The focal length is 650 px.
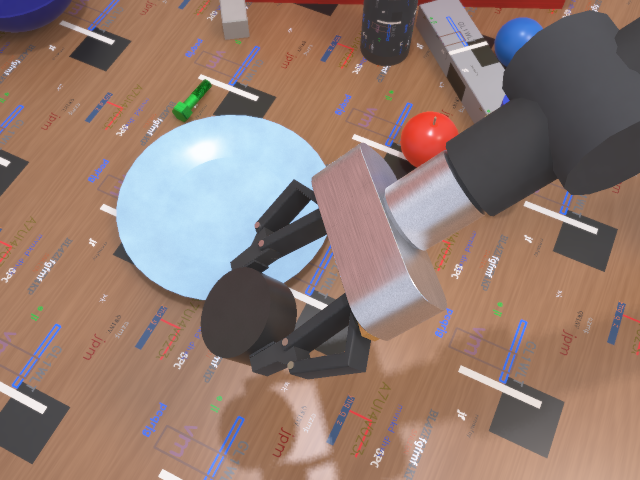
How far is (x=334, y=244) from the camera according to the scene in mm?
371

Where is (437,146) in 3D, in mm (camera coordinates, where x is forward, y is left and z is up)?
(650, -117, 93)

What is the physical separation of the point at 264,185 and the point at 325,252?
0.324 ft

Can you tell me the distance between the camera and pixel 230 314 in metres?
0.41

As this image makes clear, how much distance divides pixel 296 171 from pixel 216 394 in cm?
24.0

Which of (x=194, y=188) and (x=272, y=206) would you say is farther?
(x=194, y=188)

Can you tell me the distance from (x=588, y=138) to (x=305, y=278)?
0.37m

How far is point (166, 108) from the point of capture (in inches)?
28.78

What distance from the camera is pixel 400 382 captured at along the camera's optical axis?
58.6cm

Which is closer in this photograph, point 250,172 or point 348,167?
point 348,167

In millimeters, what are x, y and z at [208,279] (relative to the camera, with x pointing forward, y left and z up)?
(619, 106, -37)

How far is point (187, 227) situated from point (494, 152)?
0.40 meters

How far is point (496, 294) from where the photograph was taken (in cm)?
62.7

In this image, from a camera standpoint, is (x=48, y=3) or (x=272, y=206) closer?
(x=272, y=206)

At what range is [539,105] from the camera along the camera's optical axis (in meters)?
0.32

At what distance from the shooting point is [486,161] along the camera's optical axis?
1.086 feet

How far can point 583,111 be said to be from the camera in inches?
11.89

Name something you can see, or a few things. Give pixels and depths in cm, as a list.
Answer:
- cylinder (246, 314): 40.5 cm
- block (234, 19): 75.7 cm
